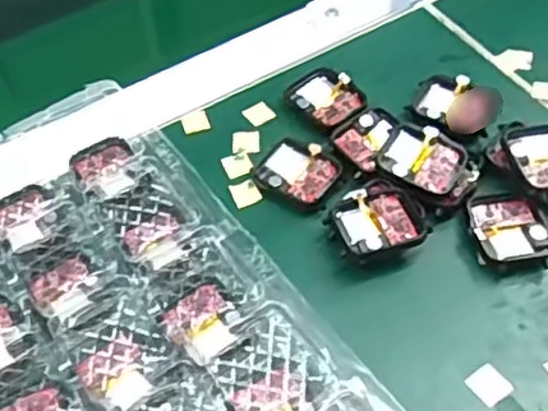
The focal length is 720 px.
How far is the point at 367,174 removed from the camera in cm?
40.1

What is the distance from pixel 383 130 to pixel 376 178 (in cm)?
3.7

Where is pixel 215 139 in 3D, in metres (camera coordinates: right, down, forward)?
(-0.036, -0.040, 0.430)

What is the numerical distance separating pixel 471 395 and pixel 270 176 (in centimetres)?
15.4

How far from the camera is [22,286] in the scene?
35.1 cm

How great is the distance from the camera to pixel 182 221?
0.369 m

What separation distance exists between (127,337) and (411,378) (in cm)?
13.6

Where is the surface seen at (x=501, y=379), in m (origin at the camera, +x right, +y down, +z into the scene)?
(0.104, 0.081, 0.342)

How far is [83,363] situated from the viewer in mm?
326

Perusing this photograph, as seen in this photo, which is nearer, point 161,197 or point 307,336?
point 307,336

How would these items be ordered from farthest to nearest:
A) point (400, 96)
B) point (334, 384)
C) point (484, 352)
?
point (400, 96) → point (484, 352) → point (334, 384)

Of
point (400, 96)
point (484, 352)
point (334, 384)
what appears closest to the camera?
point (334, 384)

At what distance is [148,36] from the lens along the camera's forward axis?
3.282 ft

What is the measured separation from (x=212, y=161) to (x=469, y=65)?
0.555 ft

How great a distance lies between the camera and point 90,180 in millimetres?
386

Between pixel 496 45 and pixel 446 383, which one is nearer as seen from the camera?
pixel 446 383

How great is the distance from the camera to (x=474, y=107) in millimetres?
426

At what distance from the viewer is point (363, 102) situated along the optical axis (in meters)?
0.435

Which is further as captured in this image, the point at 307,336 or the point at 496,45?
the point at 496,45

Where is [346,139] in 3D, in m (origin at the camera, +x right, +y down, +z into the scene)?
(0.041, -0.038, 0.417)

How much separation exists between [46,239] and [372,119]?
0.195 m

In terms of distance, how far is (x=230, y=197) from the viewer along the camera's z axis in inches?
15.85

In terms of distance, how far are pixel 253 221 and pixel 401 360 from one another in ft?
0.353
